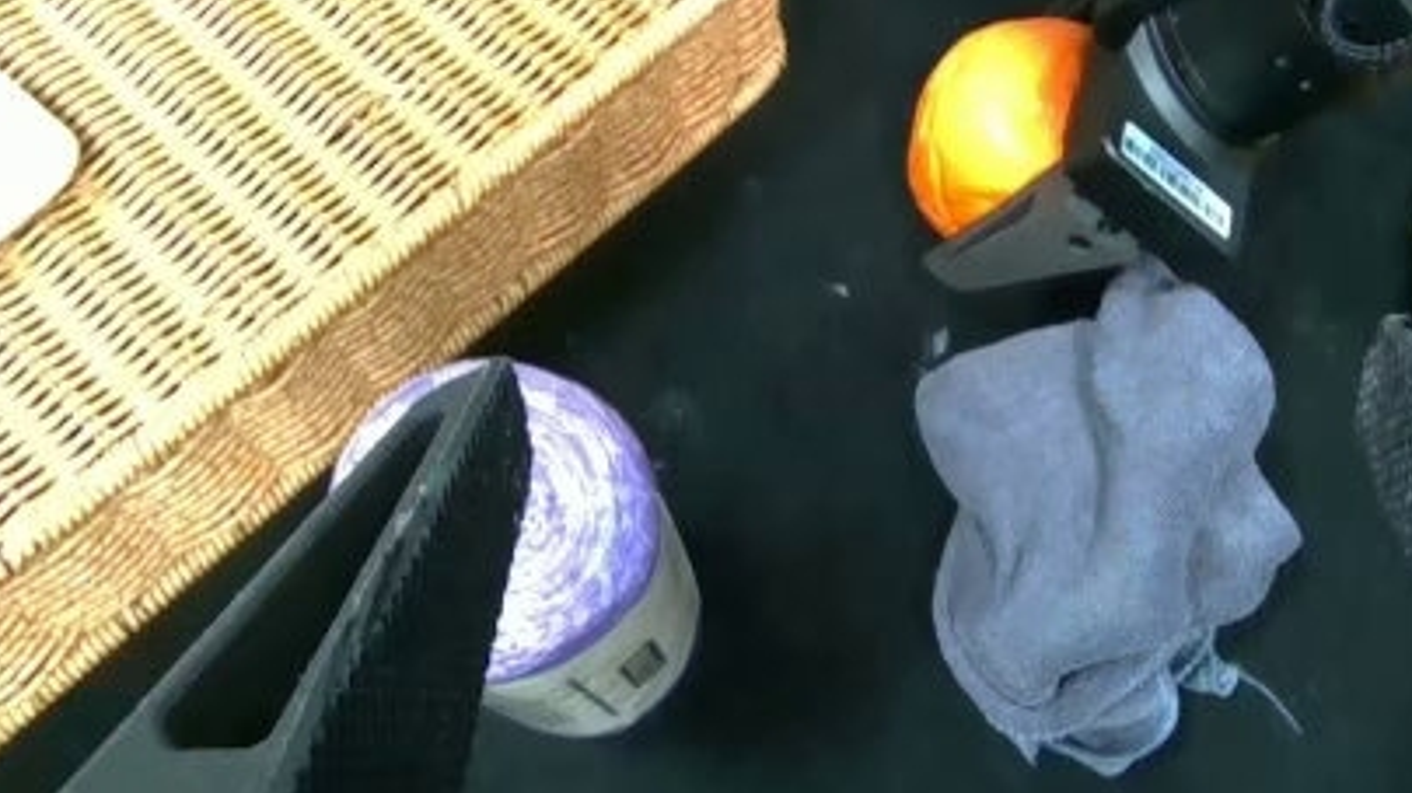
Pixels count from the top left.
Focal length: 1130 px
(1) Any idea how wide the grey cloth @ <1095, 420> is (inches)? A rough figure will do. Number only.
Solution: 4
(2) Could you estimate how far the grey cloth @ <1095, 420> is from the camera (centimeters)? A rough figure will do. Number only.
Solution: 29
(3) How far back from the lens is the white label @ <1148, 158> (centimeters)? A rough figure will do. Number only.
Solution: 27
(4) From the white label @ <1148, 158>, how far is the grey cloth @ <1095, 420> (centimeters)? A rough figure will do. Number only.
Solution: 7
